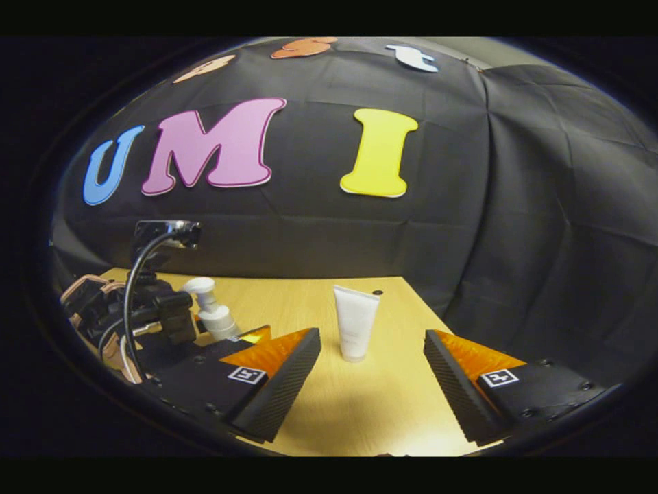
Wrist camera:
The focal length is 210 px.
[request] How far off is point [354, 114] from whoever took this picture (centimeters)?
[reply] It's 36.8 cm away.
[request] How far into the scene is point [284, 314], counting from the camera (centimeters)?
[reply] 38.5 cm.
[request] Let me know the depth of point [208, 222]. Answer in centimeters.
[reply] Approximately 45.6 cm.
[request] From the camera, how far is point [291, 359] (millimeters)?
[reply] Point [291, 359] sits about 94 mm away.
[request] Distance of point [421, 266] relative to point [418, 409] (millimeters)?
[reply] Best guess: 480 mm.
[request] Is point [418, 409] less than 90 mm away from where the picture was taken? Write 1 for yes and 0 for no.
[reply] 0
